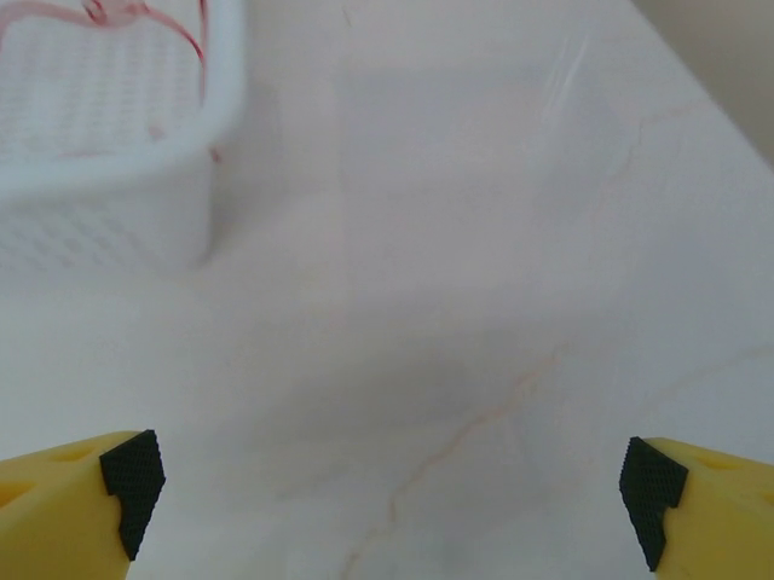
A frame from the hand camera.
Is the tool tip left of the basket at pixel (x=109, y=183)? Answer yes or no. No
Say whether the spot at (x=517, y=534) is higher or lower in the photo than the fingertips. Lower
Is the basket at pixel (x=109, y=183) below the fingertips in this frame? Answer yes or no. No
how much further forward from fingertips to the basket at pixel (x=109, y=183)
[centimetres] 6.0
